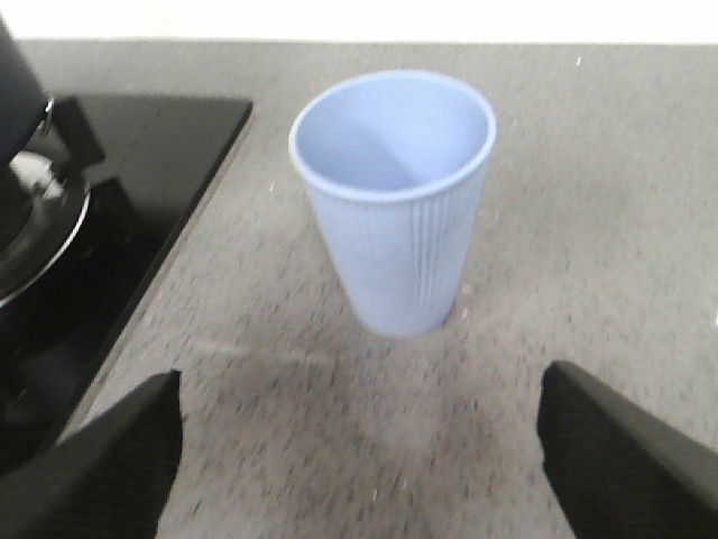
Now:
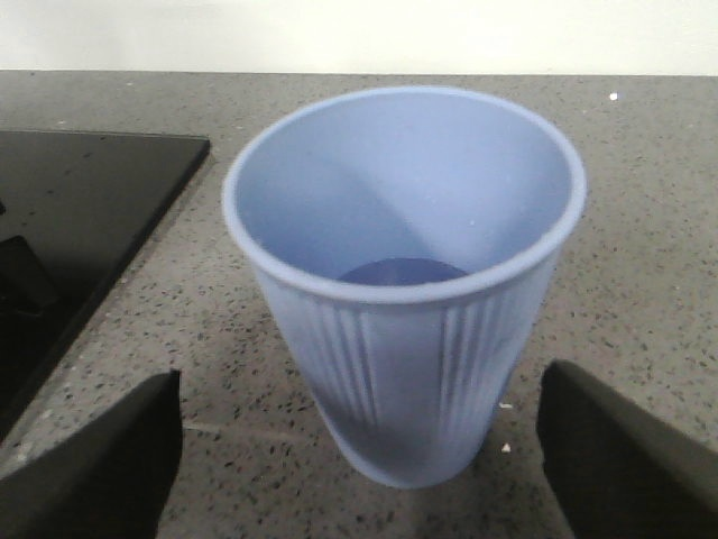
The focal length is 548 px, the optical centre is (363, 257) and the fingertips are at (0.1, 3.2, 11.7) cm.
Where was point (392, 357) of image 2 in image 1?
[385, 236]
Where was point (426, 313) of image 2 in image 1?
[402, 208]
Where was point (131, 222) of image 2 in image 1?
[199, 167]
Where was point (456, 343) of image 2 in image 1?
[420, 227]
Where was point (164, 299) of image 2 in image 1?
[227, 223]
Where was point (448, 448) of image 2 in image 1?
[422, 303]
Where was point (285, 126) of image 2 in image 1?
[324, 99]
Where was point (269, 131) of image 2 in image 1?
[315, 102]
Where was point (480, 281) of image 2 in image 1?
[430, 189]
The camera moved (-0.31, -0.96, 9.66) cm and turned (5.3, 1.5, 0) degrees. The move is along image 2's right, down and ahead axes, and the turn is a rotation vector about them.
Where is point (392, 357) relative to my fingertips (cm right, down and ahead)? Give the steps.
In image 1: (385, 236)
Lens distortion: small
Without the rotation = (385, 236) rotated by (-5.3, -1.5, 0) degrees = (371, 287)
Shift in y = 287 − 357 = -70 px
Pixels from centre = 287 − 257 = 30 px
Depth = (focal length × move down − pixels from centre × move ahead) / shift = (548 × (-0.96) − 30 × 9.66) / (-70) = (-526.08 − 289.8) / (-70) = -815.88 / (-70) = 11.7 cm
Right of the camera = (x − centre x) × depth / focal length = (392 − 363) × 11.7 / 548 = 0.6 cm
Down from the camera = (y − centre y) × depth / focal length = (357 − 257) × 11.7 / 548 = 2.1 cm
Offset = (right, down, depth) − fingertips = (0.6, 2.1, 11.7) − (0.1, 3.2, 11.7) = (0.5, -1.1, 0.0) cm
If I closed now, would that point be between the fingertips? yes
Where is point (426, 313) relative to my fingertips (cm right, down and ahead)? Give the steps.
In image 1: (402, 208)
Lens distortion: small
Without the rotation = (402, 208) rotated by (-5.3, -1.5, 0) degrees = (387, 259)
Shift in y = 259 − 313 = -54 px
Pixels from centre = 259 − 257 = 2 px
Depth = (focal length × move down − pixels from centre × move ahead) / shift = (548 × (-0.96) − 2 × 9.66) / (-54) = (-526.08 − 19.32) / (-54) = -545.4 / (-54) = 10.1 cm
Right of the camera = (x − centre x) × depth / focal length = (426 − 363) × 10.1 / 548 = 1.2 cm
Down from the camera = (y − centre y) × depth / focal length = (313 − 257) × 10.1 / 548 = 1.0 cm
Offset = (right, down, depth) − fingertips = (1.2, 1.0, 10.1) − (0.1, 3.2, 11.7) = (1.1, -2.2, -1.6) cm
If I closed now, would that point be between the fingertips? no
